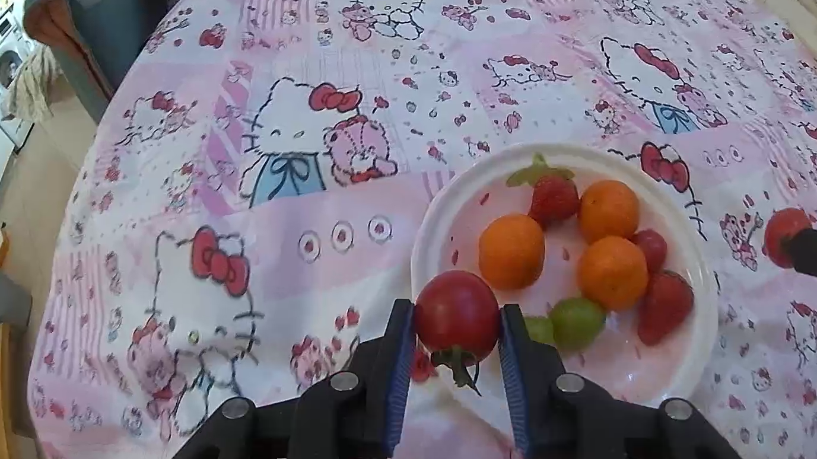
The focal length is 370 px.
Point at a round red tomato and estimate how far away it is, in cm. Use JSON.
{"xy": [457, 324], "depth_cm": 10.6}
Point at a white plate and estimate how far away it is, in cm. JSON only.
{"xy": [431, 219], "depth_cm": 20.9}
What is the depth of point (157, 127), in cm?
21.2
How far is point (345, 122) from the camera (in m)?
0.247
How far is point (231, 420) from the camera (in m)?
0.059
